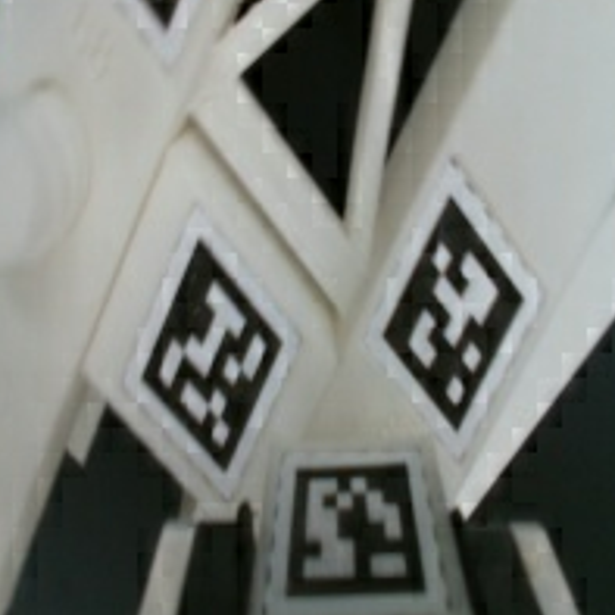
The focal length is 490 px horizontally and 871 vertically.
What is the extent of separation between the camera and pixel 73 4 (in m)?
0.084

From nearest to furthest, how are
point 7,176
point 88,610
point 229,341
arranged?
1. point 7,176
2. point 229,341
3. point 88,610

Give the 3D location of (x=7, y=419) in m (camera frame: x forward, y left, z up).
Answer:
(0.096, 0.057, -0.012)

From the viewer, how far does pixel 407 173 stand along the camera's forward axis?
10.1cm

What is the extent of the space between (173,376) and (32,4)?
0.043m

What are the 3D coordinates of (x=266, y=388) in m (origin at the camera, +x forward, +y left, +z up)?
(0.097, 0.008, -0.009)

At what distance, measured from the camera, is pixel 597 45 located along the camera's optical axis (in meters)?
0.087

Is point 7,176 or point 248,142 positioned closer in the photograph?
point 7,176

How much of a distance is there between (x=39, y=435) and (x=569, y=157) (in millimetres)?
104

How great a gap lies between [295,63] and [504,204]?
100 millimetres

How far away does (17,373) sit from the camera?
3.71 inches

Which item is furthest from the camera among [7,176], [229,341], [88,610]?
[88,610]

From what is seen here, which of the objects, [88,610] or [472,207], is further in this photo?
[88,610]

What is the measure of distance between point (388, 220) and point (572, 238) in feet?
0.113

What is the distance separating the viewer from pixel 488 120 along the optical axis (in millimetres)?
89

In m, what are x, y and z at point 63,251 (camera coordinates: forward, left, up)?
(0.090, 0.044, 0.006)

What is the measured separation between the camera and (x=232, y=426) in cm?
9.8

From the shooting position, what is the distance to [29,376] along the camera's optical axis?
0.094 meters

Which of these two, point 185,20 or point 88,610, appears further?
point 88,610

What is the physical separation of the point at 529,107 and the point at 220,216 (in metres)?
0.057

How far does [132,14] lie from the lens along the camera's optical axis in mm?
84

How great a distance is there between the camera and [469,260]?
9.3 cm
